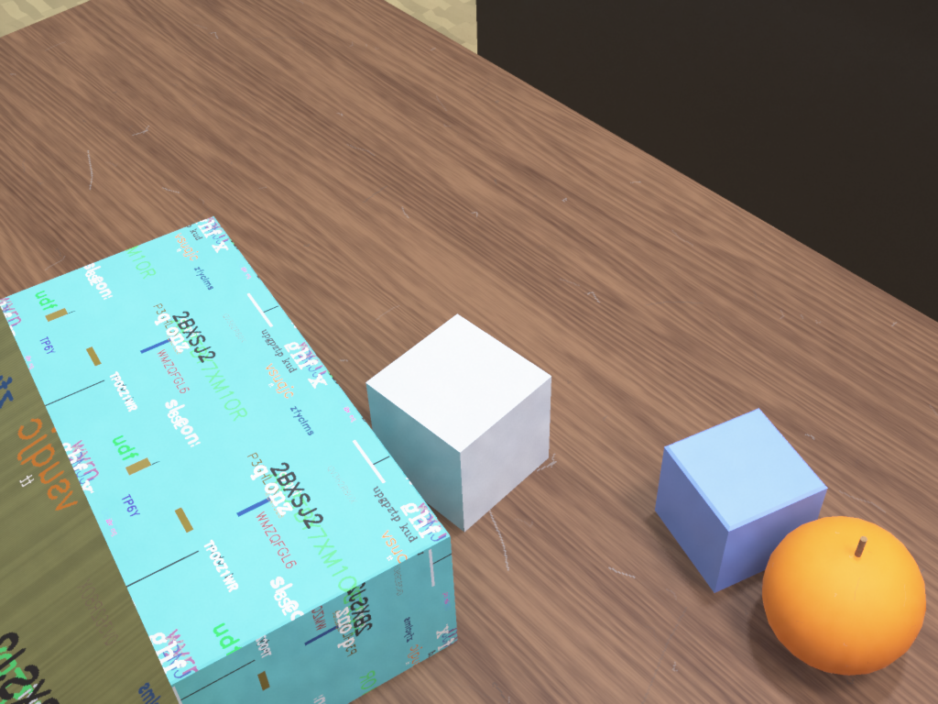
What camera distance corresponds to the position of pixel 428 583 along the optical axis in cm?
42.9

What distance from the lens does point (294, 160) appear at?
0.695m

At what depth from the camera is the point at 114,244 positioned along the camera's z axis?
2.123 ft

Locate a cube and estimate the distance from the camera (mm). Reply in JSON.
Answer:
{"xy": [463, 419], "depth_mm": 479}

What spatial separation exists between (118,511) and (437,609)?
4.92 inches

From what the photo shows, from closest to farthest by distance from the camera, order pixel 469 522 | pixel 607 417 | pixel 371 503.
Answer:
pixel 371 503 < pixel 469 522 < pixel 607 417

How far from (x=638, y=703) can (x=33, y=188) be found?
18.15 inches

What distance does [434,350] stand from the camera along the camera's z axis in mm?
507

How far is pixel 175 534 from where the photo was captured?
420 millimetres

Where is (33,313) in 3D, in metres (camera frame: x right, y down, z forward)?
(-0.188, -0.017, 0.501)

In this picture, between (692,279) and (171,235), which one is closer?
(171,235)

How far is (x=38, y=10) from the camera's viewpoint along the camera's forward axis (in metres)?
2.131

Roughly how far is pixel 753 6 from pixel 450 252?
38.3cm

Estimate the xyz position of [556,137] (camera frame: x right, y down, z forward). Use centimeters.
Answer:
(5.3, -13.0, 70.3)

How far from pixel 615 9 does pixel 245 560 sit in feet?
2.322

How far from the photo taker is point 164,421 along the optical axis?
0.457 meters

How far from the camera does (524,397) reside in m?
0.486

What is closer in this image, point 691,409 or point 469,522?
point 469,522
